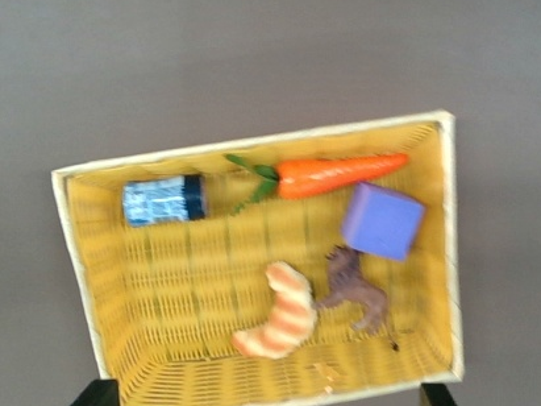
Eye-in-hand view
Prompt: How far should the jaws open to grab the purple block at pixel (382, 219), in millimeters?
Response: 72 millimeters.

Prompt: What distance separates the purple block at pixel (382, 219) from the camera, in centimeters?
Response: 51.2 centimeters.

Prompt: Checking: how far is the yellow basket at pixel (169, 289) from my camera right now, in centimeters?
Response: 58.0 centimeters.

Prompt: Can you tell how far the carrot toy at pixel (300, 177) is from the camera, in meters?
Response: 0.525 meters.

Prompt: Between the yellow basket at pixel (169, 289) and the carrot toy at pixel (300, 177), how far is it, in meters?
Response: 0.203 meters.

